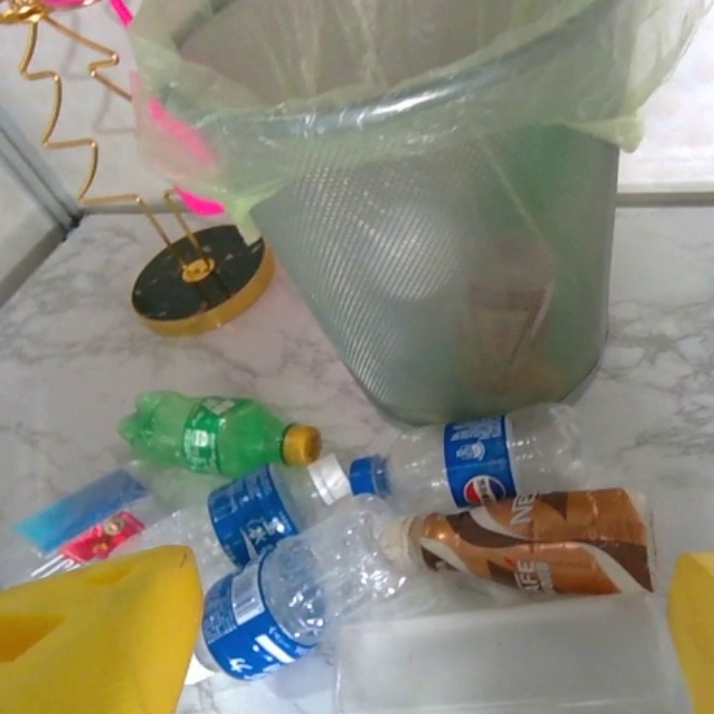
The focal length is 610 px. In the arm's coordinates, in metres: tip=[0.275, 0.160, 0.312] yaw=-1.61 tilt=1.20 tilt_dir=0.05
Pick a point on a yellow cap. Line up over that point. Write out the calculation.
Yellow cap: at (301, 441)
Where the gripper would land: below the image
Gap right in the image ≈ -0.156 m
Gap up in the image ≈ 0.215 m
Image right, in the arm's axes = (cos(yaw), sin(yaw)) = (cos(-1.61), sin(-1.61)) = (-0.039, -0.999)
Image up, in the arm's axes = (-sin(yaw), cos(yaw)) = (0.999, -0.039)
Move = gap right * image right + gap up * image up = -0.156 * (-0.039, -0.999) + 0.215 * (0.999, -0.039) = (0.221, 0.147) m
Target = tip + move = (0.275, 0.160) + (0.221, 0.147) = (0.496, 0.307) m
Length of the move = sqrt(0.221^2 + 0.147^2) = 0.265 m
Lined up before the move (within 0.02 m)? 0.265 >= 0.02, so no
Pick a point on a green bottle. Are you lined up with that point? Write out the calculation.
Green bottle: at (222, 435)
Where the gripper would land: below the image
Gap right in the image ≈ -0.212 m
Gap up in the image ≈ 0.220 m
Image right, in the arm's axes = (cos(yaw), sin(yaw)) = (cos(-1.61), sin(-1.61)) = (-0.039, -0.999)
Image up, in the arm's axes = (-sin(yaw), cos(yaw)) = (0.999, -0.039)
Move = gap right * image right + gap up * image up = -0.212 * (-0.039, -0.999) + 0.220 * (0.999, -0.039) = (0.228, 0.203) m
Target = tip + move = (0.275, 0.160) + (0.228, 0.203) = (0.503, 0.363) m
Length of the move = sqrt(0.228^2 + 0.203^2) = 0.305 m
Lined up (within 0.02 m)? 0.305 >= 0.02, so no
